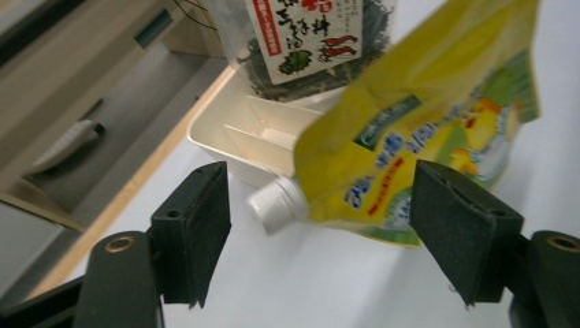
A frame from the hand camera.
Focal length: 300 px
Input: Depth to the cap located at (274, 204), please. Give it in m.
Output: Somewhere near 0.123 m.
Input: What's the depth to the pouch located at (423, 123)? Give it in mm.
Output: About 153 mm.
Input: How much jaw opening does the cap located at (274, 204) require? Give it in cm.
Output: I'd say 2.2 cm.
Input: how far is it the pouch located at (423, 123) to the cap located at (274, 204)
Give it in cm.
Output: roughly 9.0 cm
